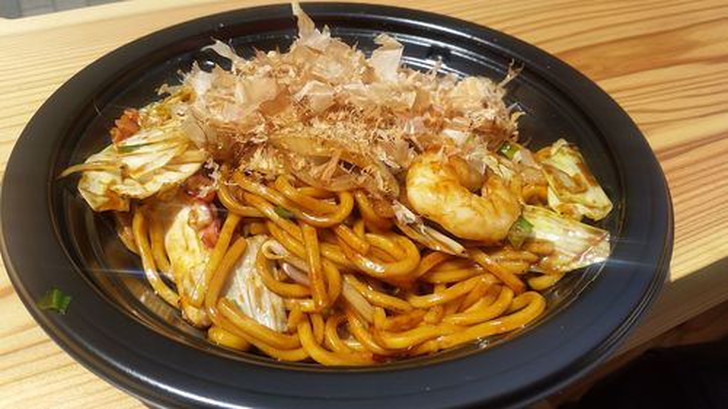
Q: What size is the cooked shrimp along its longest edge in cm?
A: 3.9
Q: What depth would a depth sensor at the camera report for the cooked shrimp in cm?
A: 34.8
